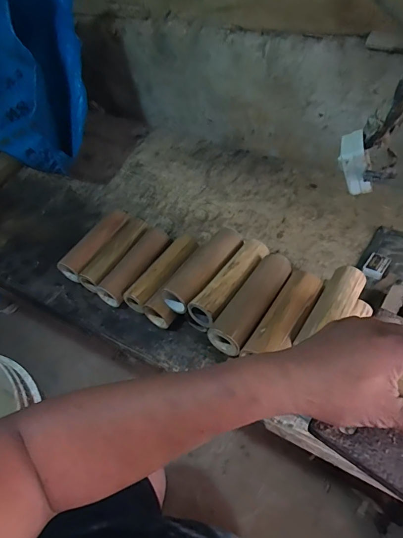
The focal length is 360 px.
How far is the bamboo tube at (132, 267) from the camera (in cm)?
74.1
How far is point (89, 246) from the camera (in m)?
0.757
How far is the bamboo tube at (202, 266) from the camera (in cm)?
64.7
